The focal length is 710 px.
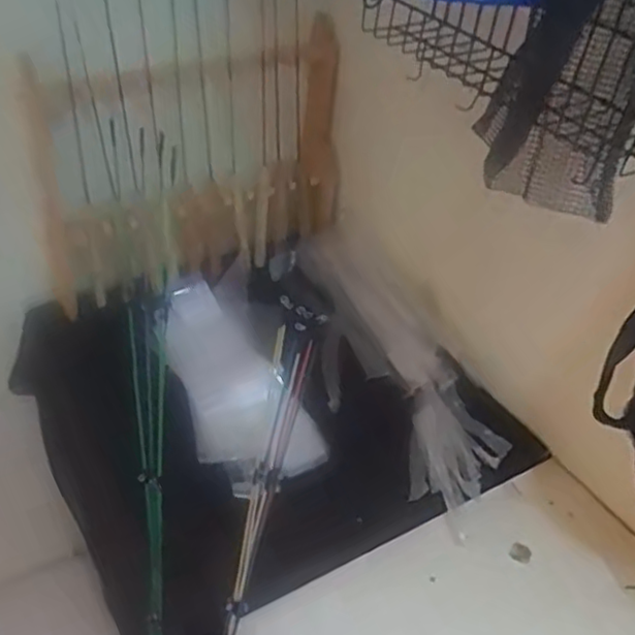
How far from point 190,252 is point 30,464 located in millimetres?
606

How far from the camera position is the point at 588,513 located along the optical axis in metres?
0.905

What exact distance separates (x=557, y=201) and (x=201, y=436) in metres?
0.537

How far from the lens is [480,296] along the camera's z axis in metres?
0.990

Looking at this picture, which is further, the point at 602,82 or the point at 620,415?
the point at 620,415

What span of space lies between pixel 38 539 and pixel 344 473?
91.9 centimetres

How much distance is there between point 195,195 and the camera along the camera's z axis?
3.664 ft

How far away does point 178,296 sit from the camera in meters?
1.050

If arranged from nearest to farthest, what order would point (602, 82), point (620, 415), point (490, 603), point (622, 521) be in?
point (602, 82) → point (620, 415) → point (490, 603) → point (622, 521)

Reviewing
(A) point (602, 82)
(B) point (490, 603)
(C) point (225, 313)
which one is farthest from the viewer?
(C) point (225, 313)

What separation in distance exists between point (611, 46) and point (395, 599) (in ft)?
1.929

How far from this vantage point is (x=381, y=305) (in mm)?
1058

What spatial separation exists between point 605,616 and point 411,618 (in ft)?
0.722

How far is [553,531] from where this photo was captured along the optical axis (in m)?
0.882

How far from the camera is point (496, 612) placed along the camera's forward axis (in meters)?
0.797

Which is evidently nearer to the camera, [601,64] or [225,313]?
[601,64]

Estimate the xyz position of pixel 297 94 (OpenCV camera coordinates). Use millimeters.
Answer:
(-33, -362, 1178)

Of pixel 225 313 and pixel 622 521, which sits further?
pixel 225 313

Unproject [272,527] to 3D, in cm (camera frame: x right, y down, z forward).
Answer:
(-5.3, 24.5, 81.8)

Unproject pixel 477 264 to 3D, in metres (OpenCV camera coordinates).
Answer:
(0.217, -0.071, 0.987)

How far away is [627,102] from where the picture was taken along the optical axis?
1.707 feet

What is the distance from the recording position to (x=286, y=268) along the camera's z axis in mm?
1210

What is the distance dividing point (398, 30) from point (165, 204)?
0.420 metres
